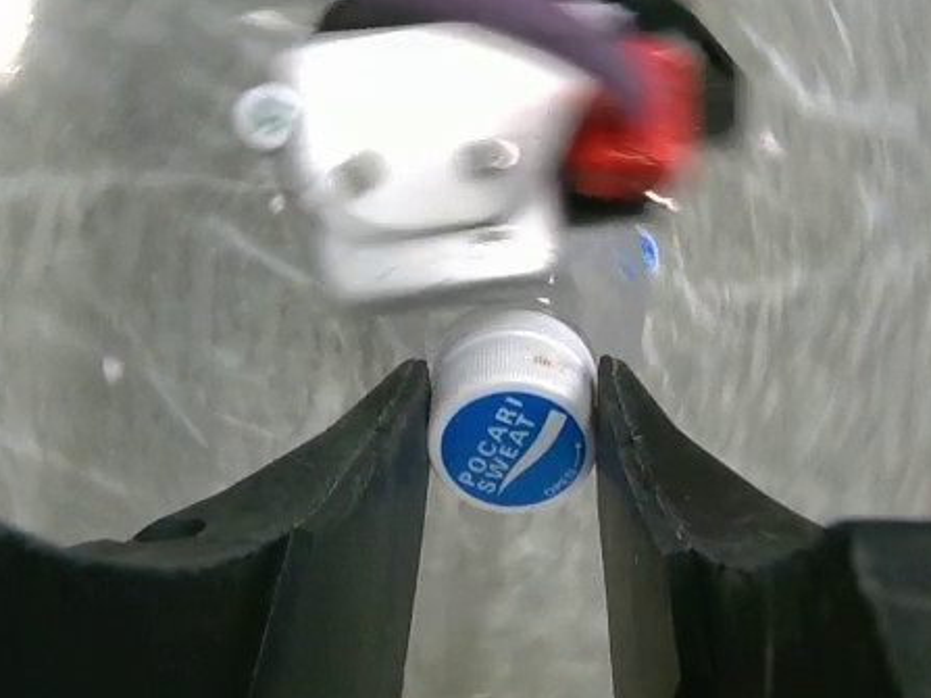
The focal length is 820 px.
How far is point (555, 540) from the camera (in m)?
0.463
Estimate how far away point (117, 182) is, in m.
0.373
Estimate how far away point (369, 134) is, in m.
0.130
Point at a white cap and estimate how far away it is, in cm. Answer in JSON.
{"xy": [513, 374], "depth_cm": 13.0}
